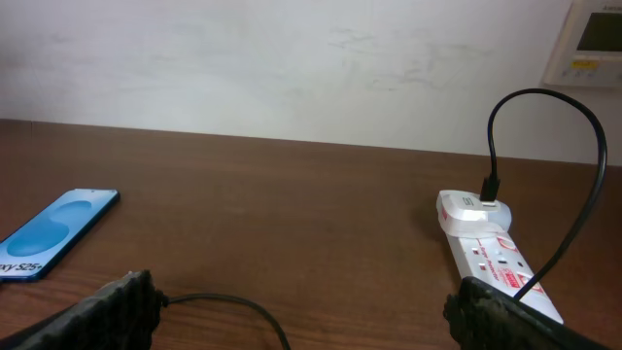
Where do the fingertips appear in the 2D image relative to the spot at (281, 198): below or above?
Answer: below
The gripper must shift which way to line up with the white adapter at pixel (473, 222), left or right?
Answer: right
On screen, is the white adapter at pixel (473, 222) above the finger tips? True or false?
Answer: true
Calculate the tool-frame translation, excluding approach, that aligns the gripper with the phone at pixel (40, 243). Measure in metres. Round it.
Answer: left 0.29 m, then down 0.14 m
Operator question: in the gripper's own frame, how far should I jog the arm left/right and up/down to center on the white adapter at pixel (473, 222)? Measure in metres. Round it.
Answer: right 0.18 m, then down 0.12 m
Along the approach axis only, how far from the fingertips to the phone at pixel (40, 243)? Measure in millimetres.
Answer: 205 mm
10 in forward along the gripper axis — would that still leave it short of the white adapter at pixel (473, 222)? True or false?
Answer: false
